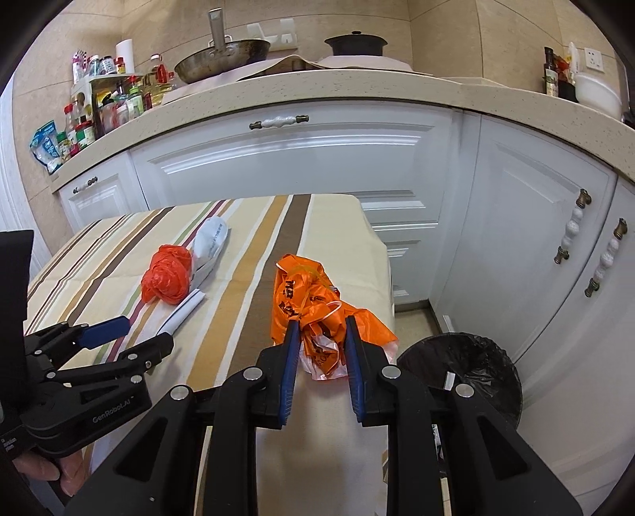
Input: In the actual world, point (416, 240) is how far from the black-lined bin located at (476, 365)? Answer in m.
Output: 0.373 m.
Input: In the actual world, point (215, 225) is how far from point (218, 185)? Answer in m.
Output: 0.271 m.
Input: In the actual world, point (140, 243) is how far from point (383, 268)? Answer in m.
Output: 0.371 m.
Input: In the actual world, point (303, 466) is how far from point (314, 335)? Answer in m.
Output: 0.080 m.
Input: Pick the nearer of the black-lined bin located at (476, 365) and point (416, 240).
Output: The black-lined bin located at (476, 365).
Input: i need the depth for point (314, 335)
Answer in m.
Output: 0.111 m.
